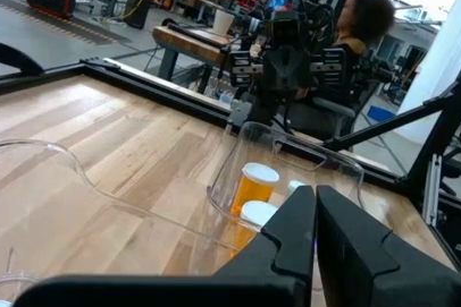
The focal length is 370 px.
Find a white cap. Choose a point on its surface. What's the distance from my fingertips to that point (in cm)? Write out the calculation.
Where the fingertips would meet: pixel (320, 204), depth ≈ 11.0 cm
White cap: pixel (259, 172), depth ≈ 44.7 cm
Ahead = object depth - fingertip depth = 44.7 - 11.0 = 33.7 cm
Right of the fingertips ≈ -4.3 cm
Down from the fingertips ≈ 2.1 cm
Straight-line distance = √(ahead² + right² + down²) = √(33.7² + (-4.3)² + 2.1²) = 34.0 cm
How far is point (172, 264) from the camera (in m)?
0.349
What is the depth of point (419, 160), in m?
0.781
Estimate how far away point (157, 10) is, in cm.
505.6
